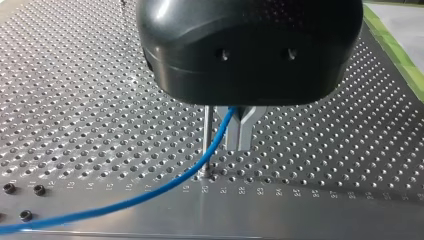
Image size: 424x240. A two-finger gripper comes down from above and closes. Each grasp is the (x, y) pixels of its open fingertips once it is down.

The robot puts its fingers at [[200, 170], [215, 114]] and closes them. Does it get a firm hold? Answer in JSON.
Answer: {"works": false, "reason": "slips"}

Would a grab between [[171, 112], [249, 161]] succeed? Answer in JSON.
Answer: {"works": false, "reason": "misses"}

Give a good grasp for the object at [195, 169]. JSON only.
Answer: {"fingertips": [[148, 226], [166, 172]]}

